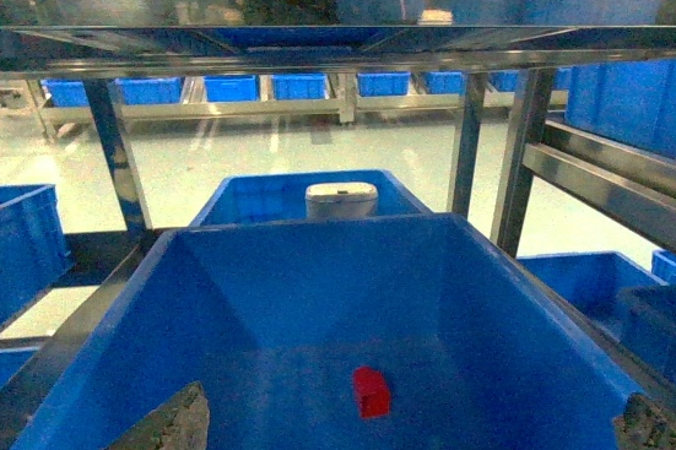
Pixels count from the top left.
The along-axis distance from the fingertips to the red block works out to 31.9 cm.
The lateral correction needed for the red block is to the left.
